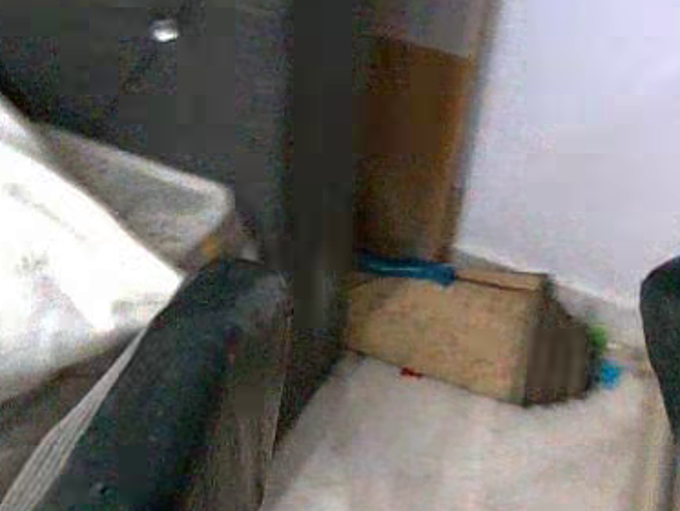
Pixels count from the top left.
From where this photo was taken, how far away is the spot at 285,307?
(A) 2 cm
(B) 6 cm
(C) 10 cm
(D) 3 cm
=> (C) 10 cm
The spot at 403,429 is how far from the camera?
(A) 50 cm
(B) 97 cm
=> (B) 97 cm
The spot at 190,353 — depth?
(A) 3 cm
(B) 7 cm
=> (B) 7 cm
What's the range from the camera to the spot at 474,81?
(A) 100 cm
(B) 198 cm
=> (A) 100 cm
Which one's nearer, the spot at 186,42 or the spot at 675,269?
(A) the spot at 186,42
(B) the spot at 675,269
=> (B) the spot at 675,269
